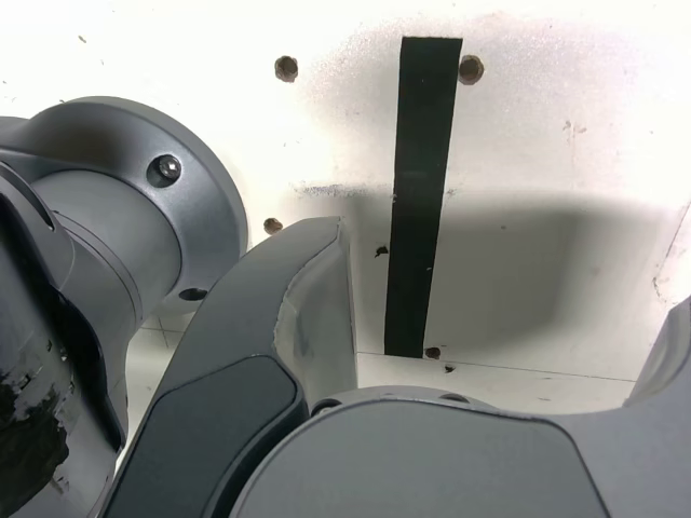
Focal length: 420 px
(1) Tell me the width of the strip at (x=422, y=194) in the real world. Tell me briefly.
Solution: That'd be about 2.0 cm.
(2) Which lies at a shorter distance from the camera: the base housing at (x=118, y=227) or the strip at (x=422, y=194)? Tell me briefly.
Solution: Looks like the base housing.
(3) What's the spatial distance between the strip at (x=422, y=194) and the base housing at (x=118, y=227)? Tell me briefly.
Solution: Somewhere around 11.5 cm.
